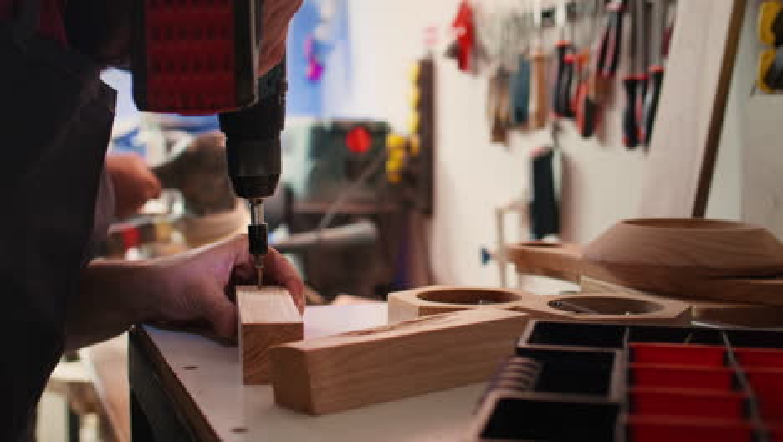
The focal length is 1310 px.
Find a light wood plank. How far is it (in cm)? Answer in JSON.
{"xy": [392, 360], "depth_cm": 100.8}
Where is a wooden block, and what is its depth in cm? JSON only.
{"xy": [539, 303], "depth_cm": 112.8}
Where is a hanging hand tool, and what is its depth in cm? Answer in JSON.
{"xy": [586, 99], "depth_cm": 222.8}
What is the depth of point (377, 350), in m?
0.998
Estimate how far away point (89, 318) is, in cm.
131.0
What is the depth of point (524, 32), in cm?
261.0
